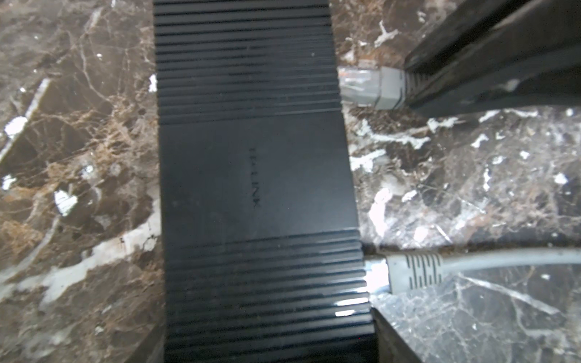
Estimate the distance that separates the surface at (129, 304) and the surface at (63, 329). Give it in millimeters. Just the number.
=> 26
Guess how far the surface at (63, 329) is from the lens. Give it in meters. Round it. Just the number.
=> 0.09
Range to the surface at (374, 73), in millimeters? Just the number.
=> 101
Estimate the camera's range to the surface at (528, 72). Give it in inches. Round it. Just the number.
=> 3
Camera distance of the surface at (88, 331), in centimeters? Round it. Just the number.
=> 9
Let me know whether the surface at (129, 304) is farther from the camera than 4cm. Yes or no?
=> Yes
